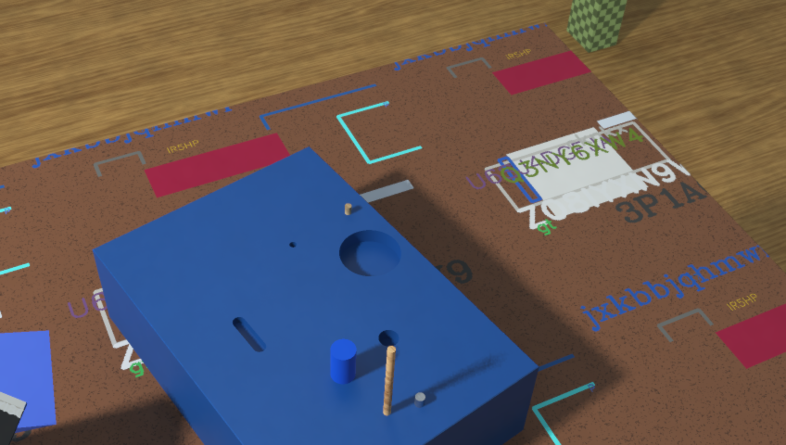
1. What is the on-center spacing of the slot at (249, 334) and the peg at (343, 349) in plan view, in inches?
~2.2 inches
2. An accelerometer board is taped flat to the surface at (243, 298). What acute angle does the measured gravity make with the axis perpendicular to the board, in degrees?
~0 deg
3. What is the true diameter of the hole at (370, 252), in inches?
~1.4 inches
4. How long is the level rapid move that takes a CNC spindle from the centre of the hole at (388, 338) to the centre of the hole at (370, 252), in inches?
~2.4 inches
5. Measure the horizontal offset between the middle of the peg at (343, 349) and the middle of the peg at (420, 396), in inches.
~1.7 inches
